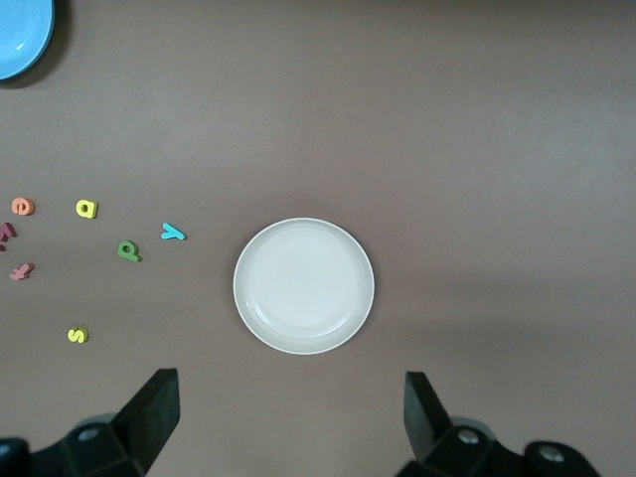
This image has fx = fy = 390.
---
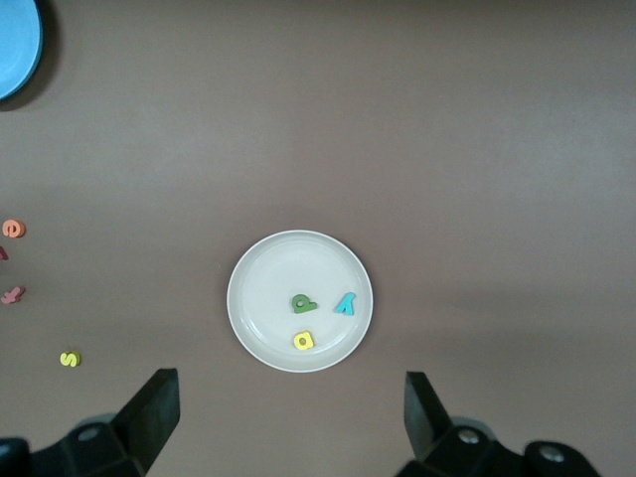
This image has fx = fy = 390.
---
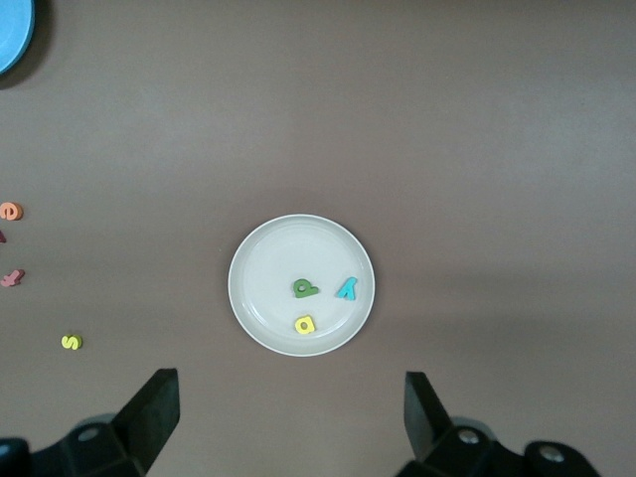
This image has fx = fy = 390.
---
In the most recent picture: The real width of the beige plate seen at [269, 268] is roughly 8 inches.
